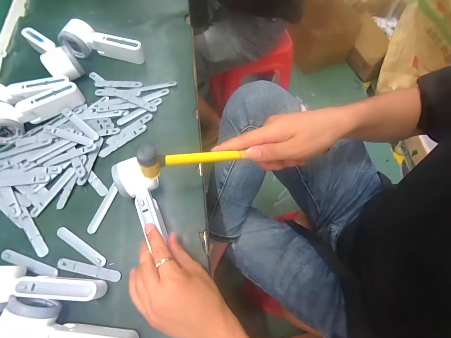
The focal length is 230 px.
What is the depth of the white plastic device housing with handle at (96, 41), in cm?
48.8
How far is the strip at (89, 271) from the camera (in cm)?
34.4
